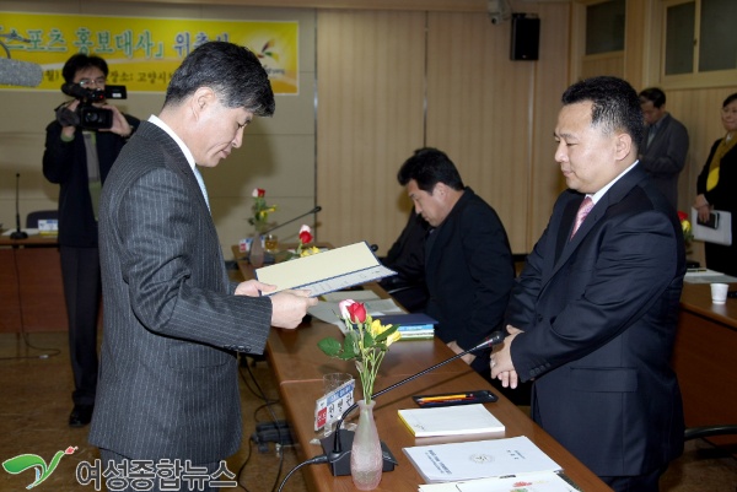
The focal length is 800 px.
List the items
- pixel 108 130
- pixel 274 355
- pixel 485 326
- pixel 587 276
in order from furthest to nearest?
pixel 108 130
pixel 485 326
pixel 274 355
pixel 587 276

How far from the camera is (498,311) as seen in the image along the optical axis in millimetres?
3178

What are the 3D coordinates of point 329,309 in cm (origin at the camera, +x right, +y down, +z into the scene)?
(-16, 27, 335)

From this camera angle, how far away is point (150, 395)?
1705 millimetres

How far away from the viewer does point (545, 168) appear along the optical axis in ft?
27.7

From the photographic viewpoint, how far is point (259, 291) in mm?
2113

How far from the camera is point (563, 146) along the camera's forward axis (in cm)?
215

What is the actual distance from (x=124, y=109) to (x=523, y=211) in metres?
4.16

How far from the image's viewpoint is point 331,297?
3.62 meters

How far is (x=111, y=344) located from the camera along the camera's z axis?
1752mm

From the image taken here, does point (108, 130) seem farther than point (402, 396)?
Yes

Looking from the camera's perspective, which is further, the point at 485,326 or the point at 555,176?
the point at 555,176

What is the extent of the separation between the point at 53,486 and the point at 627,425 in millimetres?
2514

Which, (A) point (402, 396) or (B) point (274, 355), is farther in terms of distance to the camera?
(B) point (274, 355)

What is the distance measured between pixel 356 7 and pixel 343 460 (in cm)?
666

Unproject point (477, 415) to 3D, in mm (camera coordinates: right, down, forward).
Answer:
(278, 433, 2049)

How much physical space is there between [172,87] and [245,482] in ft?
7.22

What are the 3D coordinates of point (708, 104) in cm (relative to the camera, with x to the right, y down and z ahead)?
(271, -113, 640)

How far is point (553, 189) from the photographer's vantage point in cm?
848

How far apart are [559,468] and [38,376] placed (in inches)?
163

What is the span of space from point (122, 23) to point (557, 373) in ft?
21.5

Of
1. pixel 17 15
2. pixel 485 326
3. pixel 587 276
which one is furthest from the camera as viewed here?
pixel 17 15

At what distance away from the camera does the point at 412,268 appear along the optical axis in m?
4.41
